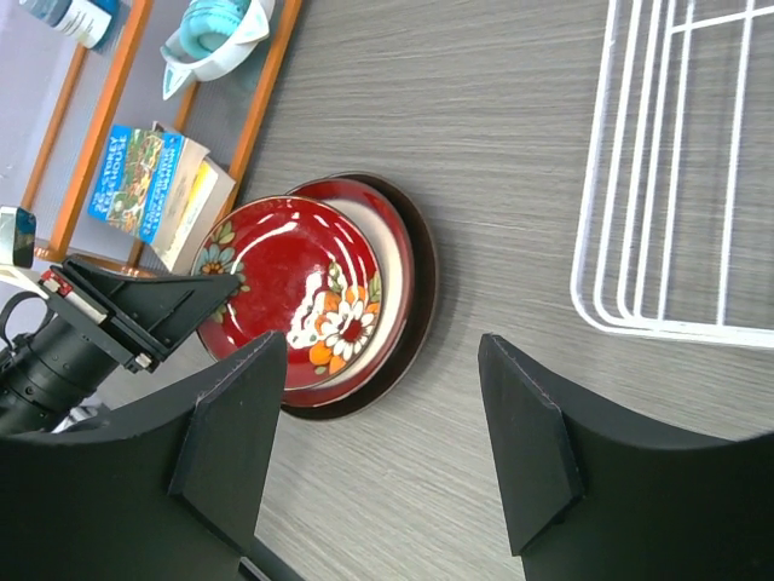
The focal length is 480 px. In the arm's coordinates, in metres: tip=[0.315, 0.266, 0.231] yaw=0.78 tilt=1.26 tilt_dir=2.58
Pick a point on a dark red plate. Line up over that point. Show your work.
Dark red plate: pixel (305, 265)
Where the gripper would land: (564, 399)
Error right in the image ≈ -0.182 m
Error up in the image ≈ 0.113 m
Image right, in the arm's axes = (cos(yaw), sin(yaw)) = (cos(0.78), sin(0.78)) = (0.711, 0.703)
Image up, in the arm's axes = (-sin(yaw), cos(yaw)) = (-0.703, 0.711)
Move = error right × image right + error up × image up = -0.182 × (0.711, 0.703) + 0.113 × (-0.703, 0.711) = (-0.209, -0.048) m
New position = tip + move = (0.315, 0.266) + (-0.209, -0.048) = (0.106, 0.218) m
Length of the move = √((-0.209)² + (-0.048)²) = 0.214 m
Lined up already (within 0.02 m)? 0.214 ≥ 0.02, so no
